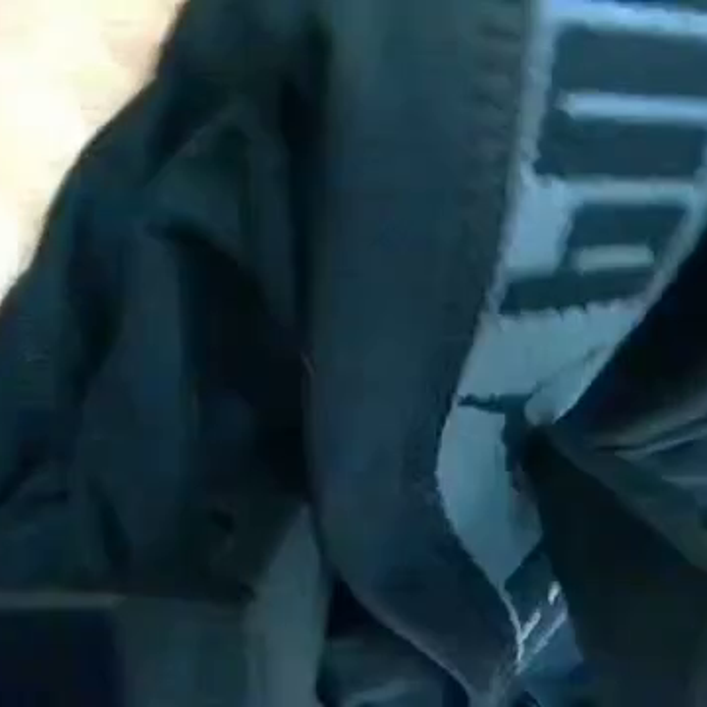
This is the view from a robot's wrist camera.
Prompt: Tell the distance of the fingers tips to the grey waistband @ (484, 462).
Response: The fingertips are 1.8 cm from the grey waistband @ (484, 462).

